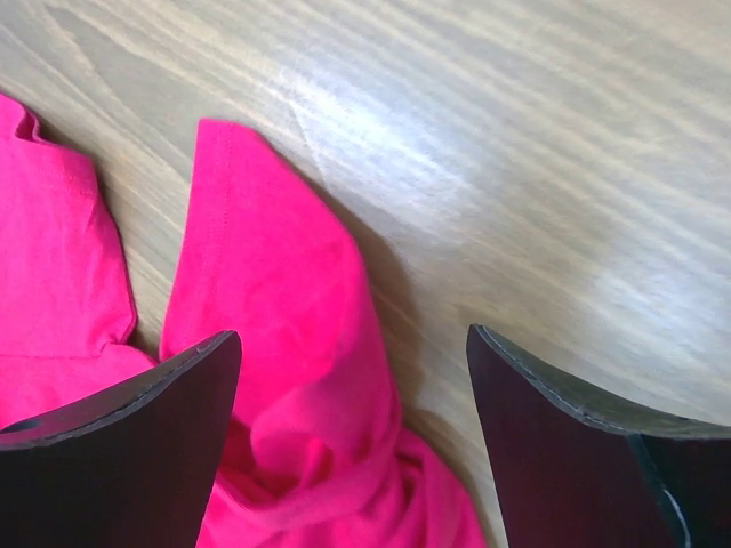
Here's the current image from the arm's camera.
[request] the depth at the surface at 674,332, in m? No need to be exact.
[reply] Approx. 0.17 m
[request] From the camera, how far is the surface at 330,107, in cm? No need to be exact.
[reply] Approx. 21 cm
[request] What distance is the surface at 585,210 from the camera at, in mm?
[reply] Approx. 177 mm
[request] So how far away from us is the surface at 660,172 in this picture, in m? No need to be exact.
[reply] Approx. 0.17 m
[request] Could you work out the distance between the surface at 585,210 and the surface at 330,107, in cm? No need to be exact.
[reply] Approx. 12 cm
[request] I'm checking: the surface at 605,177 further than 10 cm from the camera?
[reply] Yep
